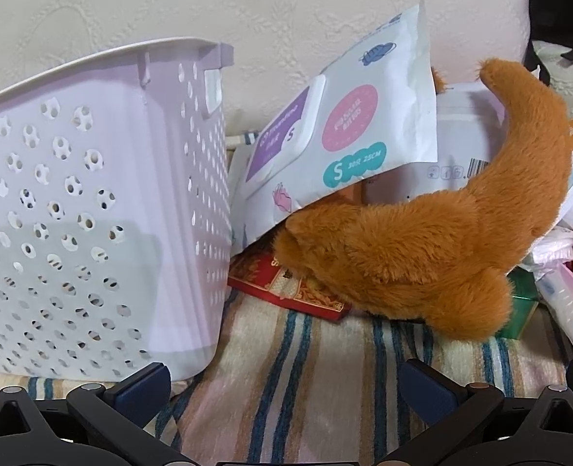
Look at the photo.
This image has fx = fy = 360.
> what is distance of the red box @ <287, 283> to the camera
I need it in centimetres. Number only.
23.0
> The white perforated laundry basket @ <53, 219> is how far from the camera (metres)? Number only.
0.121
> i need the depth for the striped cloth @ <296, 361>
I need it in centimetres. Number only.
18.9
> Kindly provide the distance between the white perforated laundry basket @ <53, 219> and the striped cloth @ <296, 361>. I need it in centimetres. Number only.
14.2
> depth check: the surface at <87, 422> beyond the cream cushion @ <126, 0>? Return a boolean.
False
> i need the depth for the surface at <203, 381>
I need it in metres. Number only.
0.179
